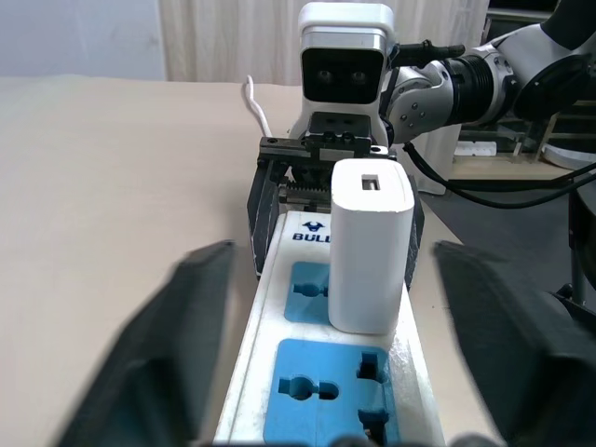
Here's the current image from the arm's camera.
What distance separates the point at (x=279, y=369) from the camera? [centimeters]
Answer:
10.6 centimeters.
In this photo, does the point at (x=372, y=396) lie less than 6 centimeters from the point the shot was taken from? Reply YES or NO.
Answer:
NO.
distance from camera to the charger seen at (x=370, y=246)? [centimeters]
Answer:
10.4 centimeters.
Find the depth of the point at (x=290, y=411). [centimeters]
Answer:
9.5 centimeters.
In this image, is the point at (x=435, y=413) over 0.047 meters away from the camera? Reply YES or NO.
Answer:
YES.
